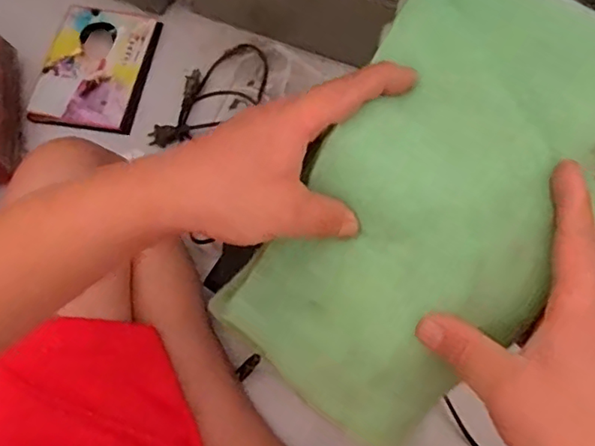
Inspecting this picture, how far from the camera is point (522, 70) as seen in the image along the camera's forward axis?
0.34 metres

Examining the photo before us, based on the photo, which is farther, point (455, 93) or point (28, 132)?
point (28, 132)

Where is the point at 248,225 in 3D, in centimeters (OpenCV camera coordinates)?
(-2.7, 0.2, 31.5)

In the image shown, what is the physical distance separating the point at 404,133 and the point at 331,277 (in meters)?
0.10

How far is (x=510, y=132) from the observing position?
330mm

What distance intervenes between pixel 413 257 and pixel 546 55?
0.469 ft

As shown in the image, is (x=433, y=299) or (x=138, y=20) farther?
(x=138, y=20)

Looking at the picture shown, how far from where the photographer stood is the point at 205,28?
2.513 ft

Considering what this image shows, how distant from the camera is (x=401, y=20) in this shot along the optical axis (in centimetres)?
35.2

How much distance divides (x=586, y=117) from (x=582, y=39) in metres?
0.05

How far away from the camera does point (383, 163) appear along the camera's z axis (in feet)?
1.13

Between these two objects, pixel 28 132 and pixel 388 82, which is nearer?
pixel 388 82

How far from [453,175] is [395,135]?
4.2 cm

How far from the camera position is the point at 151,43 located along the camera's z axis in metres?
0.75

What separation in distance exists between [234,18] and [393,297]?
1.863ft

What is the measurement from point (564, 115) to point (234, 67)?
0.51 m

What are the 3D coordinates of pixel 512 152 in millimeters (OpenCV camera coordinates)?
(123, -41, 327)

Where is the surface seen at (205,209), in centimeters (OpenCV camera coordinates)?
(-5.0, -0.7, 30.4)

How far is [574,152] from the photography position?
1.055 feet

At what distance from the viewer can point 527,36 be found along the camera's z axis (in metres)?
0.34

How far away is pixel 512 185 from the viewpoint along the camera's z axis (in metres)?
0.32
